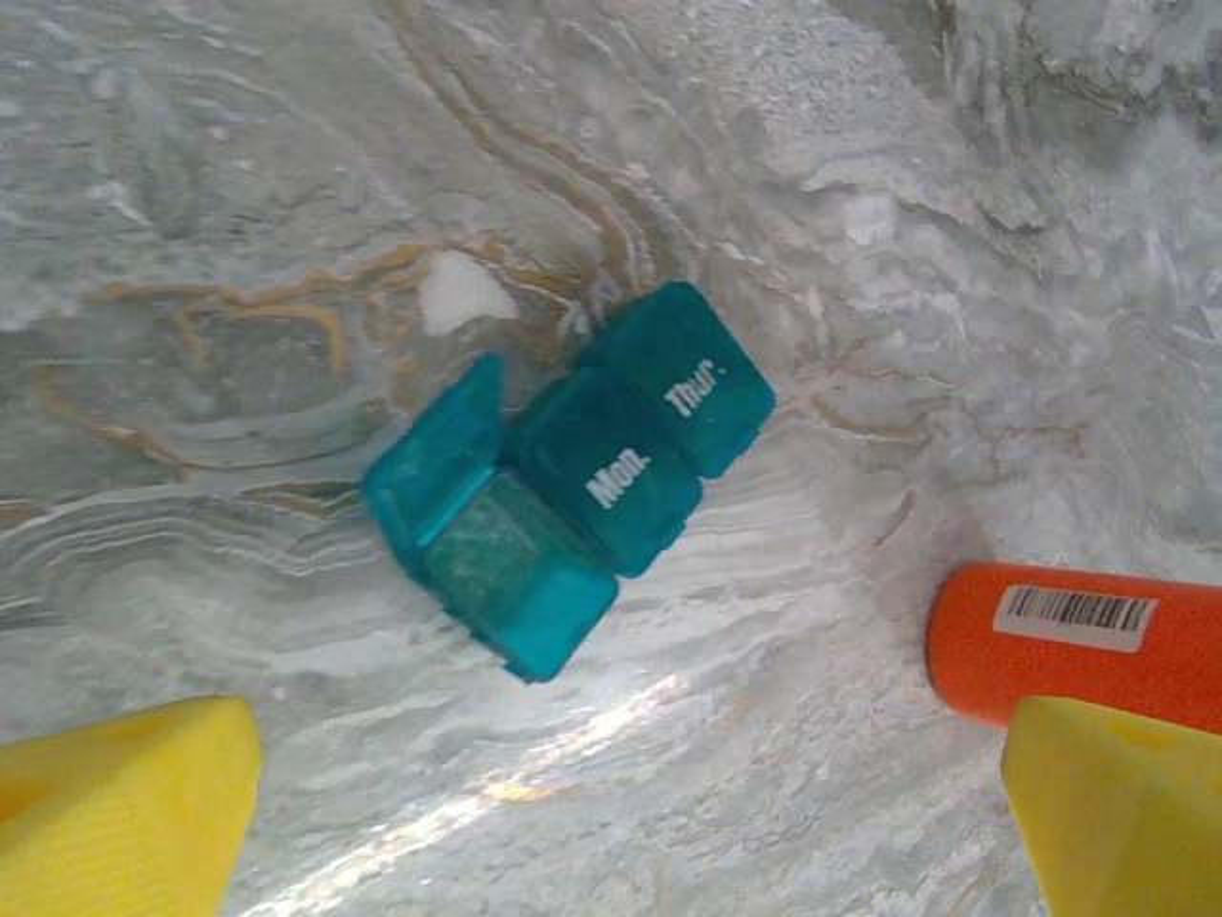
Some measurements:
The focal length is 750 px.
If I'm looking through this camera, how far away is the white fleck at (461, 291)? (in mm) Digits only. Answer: 164
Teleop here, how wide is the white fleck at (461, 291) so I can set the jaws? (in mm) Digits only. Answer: 18
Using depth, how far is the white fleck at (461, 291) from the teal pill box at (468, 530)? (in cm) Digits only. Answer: 5.6
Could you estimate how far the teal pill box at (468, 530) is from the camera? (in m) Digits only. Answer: 0.141
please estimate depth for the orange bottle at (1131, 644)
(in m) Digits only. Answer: 0.188
